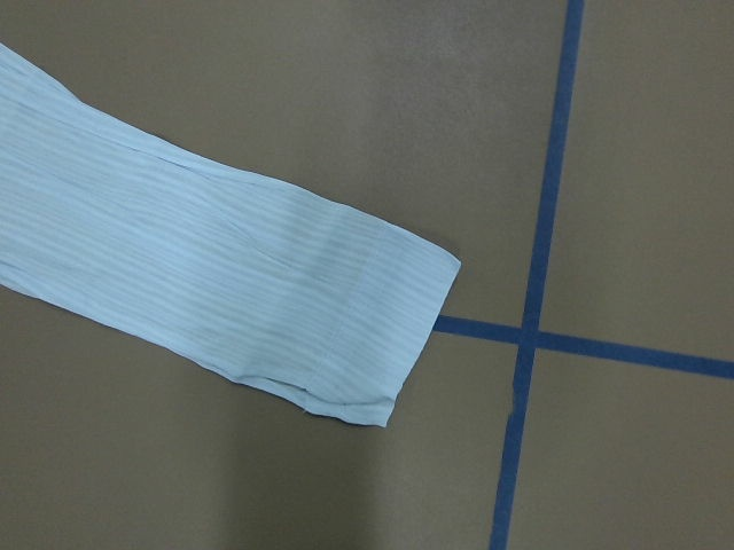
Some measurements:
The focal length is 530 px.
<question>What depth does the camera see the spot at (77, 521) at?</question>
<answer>31.6 centimetres</answer>
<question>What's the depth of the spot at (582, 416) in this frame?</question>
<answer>30.6 centimetres</answer>
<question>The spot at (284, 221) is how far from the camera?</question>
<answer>32.2 centimetres</answer>
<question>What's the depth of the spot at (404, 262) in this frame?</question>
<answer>31.5 centimetres</answer>
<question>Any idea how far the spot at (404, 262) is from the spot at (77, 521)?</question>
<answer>25.0 centimetres</answer>
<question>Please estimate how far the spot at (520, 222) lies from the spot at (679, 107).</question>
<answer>11.8 centimetres</answer>
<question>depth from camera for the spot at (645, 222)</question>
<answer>31.1 centimetres</answer>
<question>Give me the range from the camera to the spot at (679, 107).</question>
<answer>31.5 centimetres</answer>
